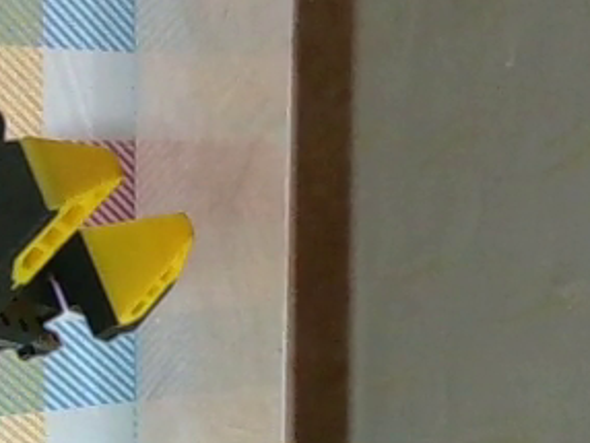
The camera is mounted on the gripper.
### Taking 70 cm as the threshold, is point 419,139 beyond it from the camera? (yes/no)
no

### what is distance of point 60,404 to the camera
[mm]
It's about 791 mm away.

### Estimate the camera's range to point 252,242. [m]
Depth: 0.455 m.

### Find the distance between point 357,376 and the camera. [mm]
344 mm or so.

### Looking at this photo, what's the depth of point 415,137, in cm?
Estimated at 29.6 cm.

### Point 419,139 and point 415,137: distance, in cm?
Somewhere around 0.3 cm.

